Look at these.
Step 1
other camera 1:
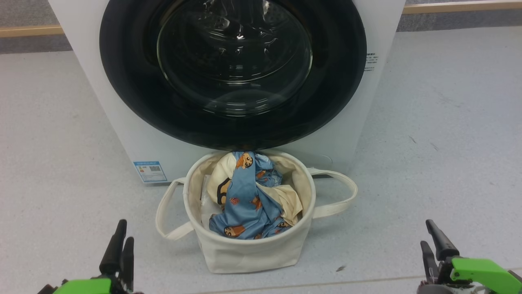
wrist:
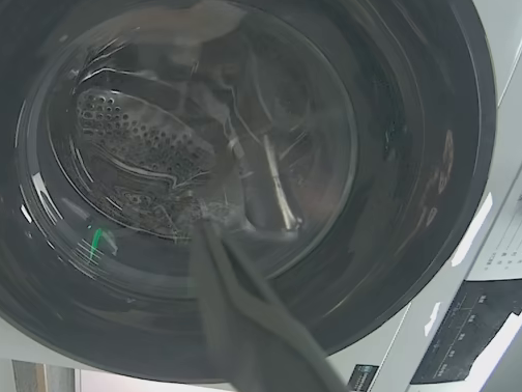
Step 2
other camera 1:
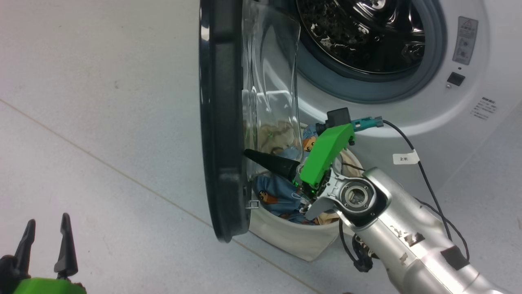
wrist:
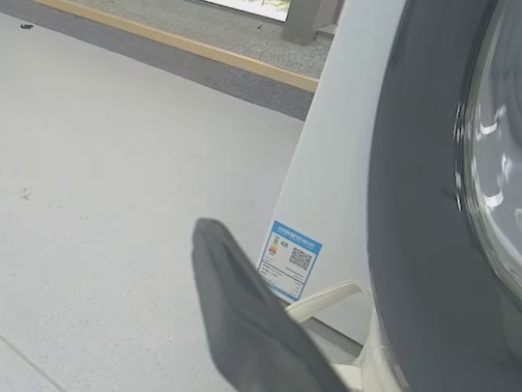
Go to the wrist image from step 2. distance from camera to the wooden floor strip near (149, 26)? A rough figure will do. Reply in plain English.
It's roughly 152 cm from the lens.
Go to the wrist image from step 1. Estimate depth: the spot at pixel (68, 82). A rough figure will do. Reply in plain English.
Its depth is about 44 cm.
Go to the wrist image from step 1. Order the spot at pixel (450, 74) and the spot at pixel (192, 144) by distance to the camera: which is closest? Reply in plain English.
That would be the spot at pixel (450, 74).
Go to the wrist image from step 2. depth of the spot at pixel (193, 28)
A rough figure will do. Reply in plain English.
Its depth is about 156 cm.
